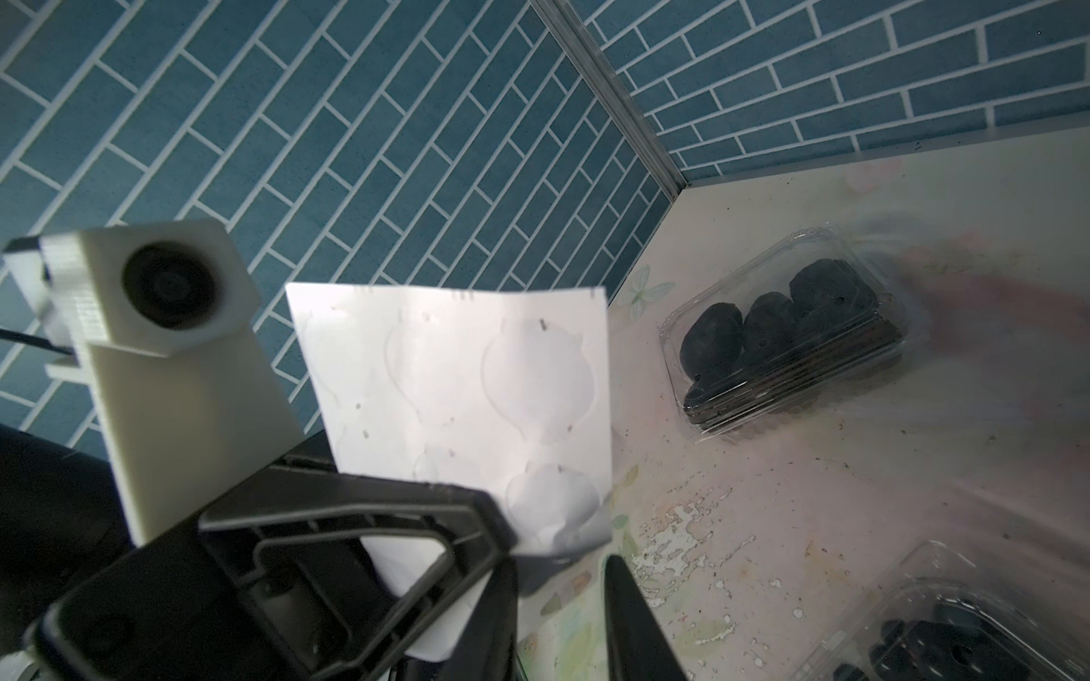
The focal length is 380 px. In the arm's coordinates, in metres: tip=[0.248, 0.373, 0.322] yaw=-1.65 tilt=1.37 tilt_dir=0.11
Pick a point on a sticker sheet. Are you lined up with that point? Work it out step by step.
Sticker sheet: pixel (459, 383)
Going straight down, the gripper lands at: (553, 571)
Gap right in the image: about 0.017 m (as if seen from straight overhead; perspective puts the point's pixel left of the landing spot)
Gap up in the image: about 0.016 m
Image right, in the arm's axes = (cos(yaw), sin(yaw)) = (cos(-1.65), sin(-1.65)) = (-0.079, -0.997)
Image up, in the arm's axes = (-sin(yaw), cos(yaw)) = (0.997, -0.079)
Move = gap right * image right + gap up * image up = 0.017 * (-0.079, -0.997) + 0.016 * (0.997, -0.079) = (0.015, -0.018) m
Goal = tip + move = (0.248, 0.373) + (0.015, -0.018) = (0.263, 0.355) m
Distance to move = sqrt(0.015^2 + (-0.018)^2) = 0.023 m
Lined up (within 0.02 m)? 0.023 >= 0.02, so no
